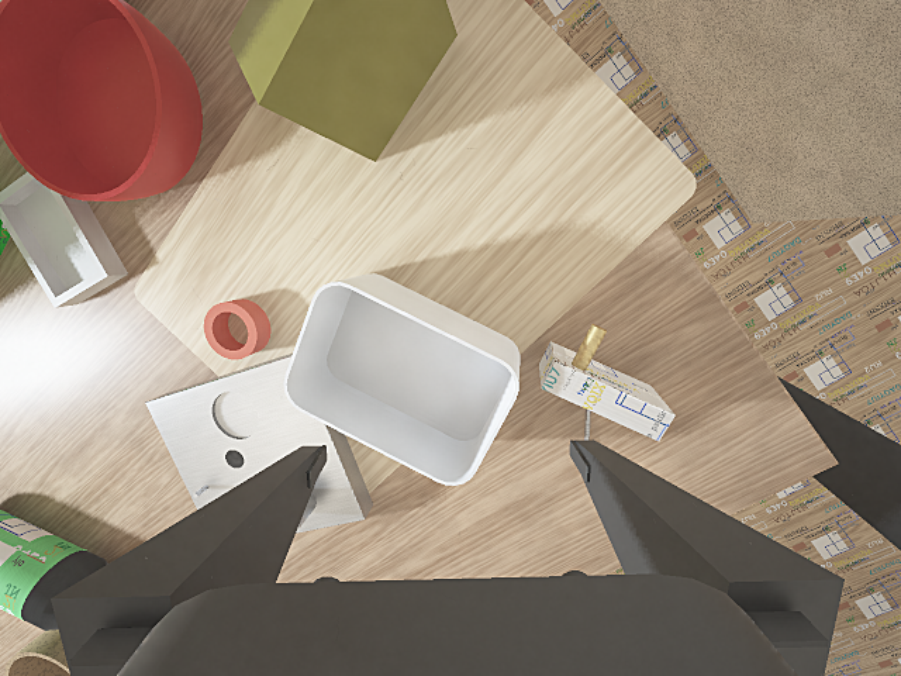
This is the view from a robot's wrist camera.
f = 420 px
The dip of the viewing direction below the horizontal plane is 73°.
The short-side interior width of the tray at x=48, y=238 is 5.3 cm.
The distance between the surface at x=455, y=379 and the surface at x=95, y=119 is 34.8 cm.
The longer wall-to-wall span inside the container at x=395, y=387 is 14.0 cm.
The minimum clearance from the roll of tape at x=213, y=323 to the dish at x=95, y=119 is 9.4 cm.
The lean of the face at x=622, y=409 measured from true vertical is 90°.
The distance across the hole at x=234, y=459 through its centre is 1.8 cm.
